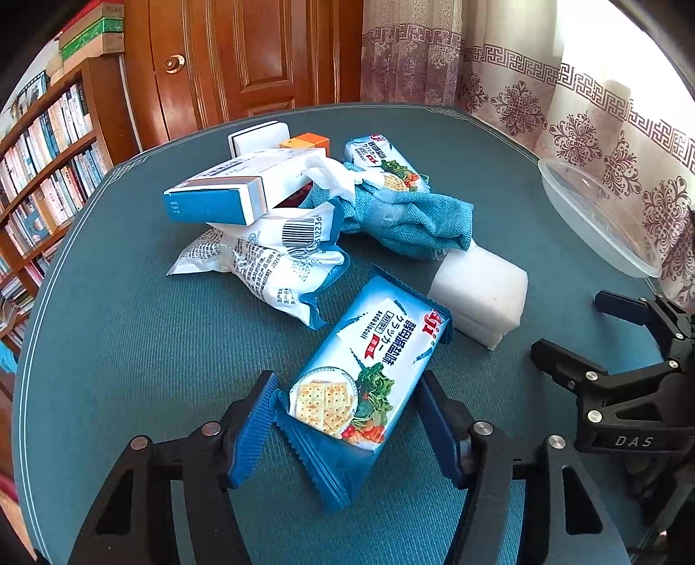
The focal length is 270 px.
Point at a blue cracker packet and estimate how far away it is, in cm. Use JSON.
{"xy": [341, 410], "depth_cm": 9.9}
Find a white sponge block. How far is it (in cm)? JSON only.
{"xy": [481, 287], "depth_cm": 12.7}
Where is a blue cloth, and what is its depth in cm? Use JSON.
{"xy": [416, 224], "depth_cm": 14.3}
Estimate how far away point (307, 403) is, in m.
0.10
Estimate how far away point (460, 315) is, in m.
0.13
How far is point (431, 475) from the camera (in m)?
0.10
